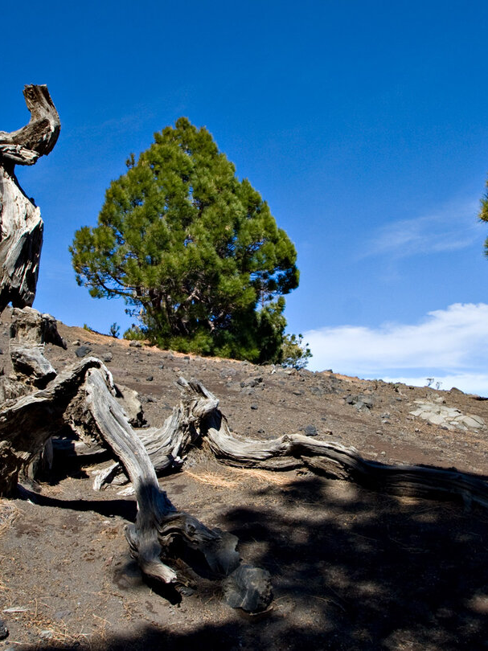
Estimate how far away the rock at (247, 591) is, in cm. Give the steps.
Opposite edges: (223, 588), (272, 588)
Physical span ≈ 27.7 cm
Apparent span = 272 − 223 = 49 px
Focal length ≈ 610 px
Distance from the camera = focal length × physical span ÷ apparent span = 610 × 27.7 ÷ 49 = 344.8 cm
